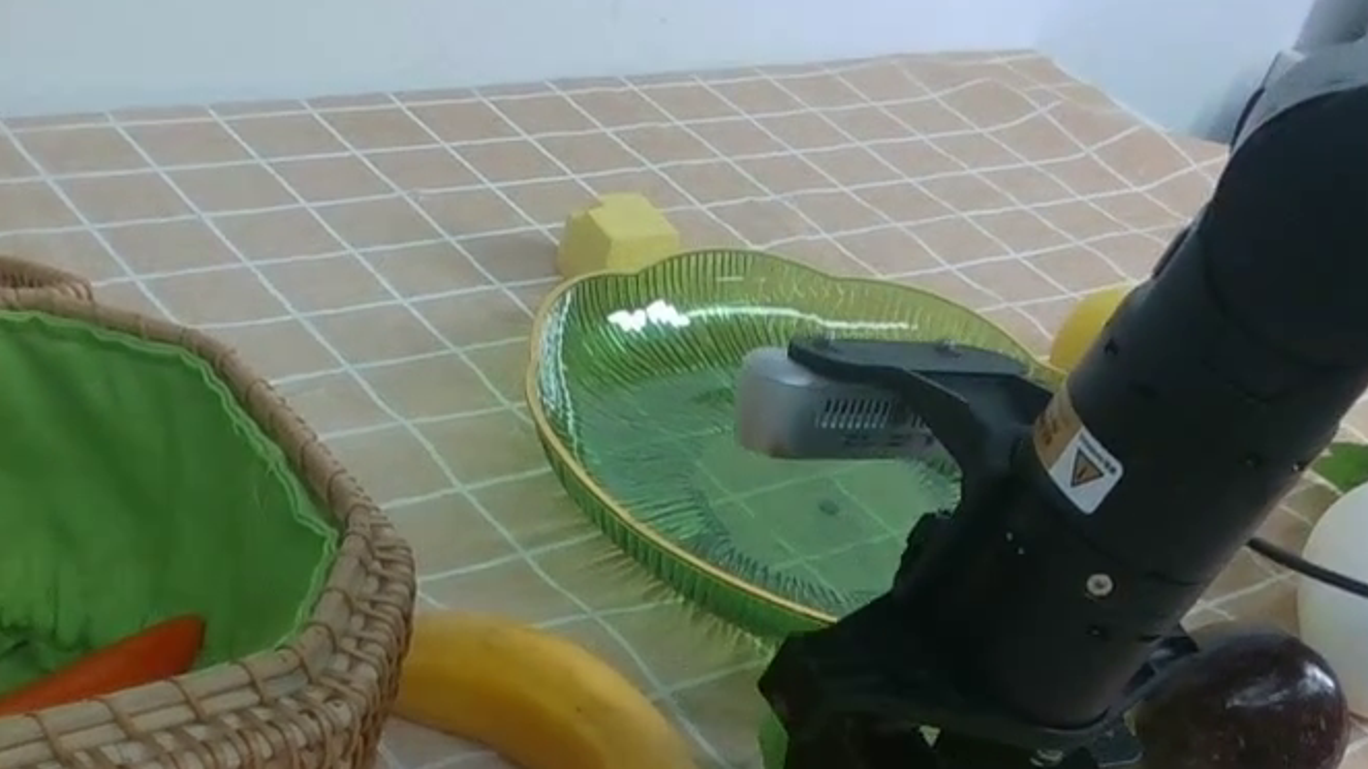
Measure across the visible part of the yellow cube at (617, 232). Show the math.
True size ≈ 4.8 cm
Opposite edges: (563, 239), (672, 226)
Size in the image = √((672 − 563)² + (239 − 226)²) = 110 px
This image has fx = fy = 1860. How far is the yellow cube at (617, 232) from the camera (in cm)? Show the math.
Distance = focal length × true size / size in the image = 1860 × 4.8 / 110 = 81.2 cm
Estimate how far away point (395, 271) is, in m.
0.803
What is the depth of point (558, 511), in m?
0.676
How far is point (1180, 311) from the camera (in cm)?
40.2
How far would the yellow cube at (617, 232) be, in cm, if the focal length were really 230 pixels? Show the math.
Distance = focal length × true size / size in the image = 230 × 4.8 / 110 = 10.0 cm
